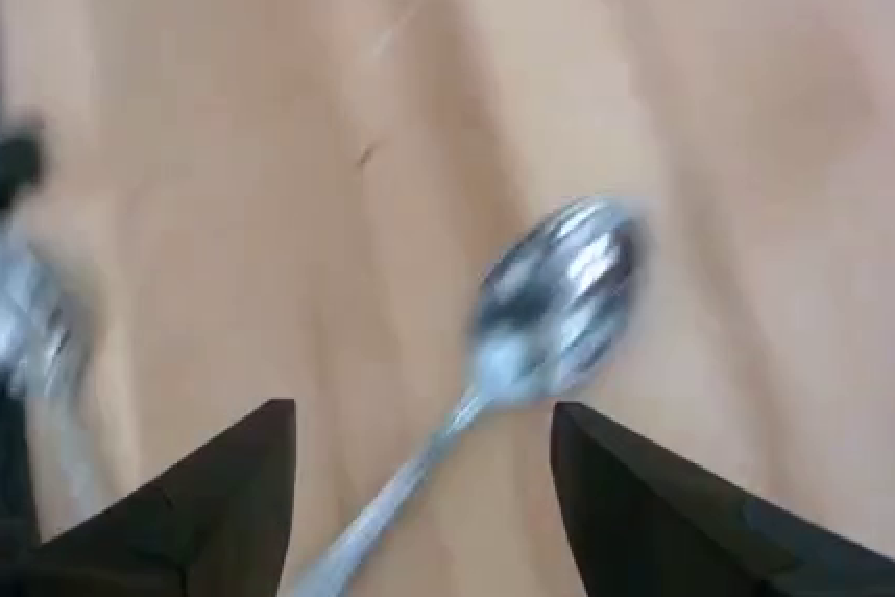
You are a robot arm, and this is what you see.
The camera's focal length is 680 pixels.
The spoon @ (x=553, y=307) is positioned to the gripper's right.
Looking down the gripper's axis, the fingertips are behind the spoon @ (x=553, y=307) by 2.7 inches.
